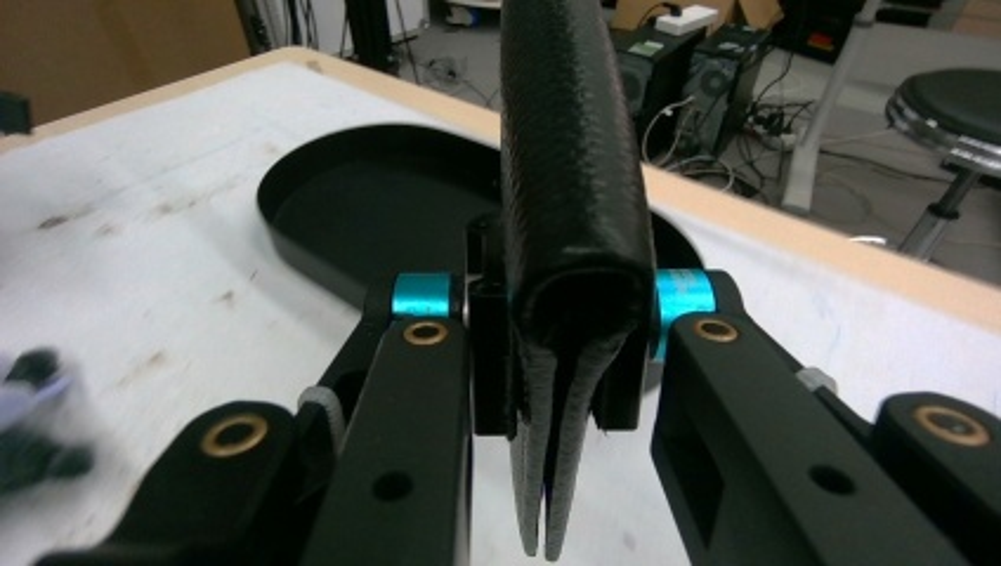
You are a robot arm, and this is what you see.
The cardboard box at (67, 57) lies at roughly 132.5 centimeters from the camera.
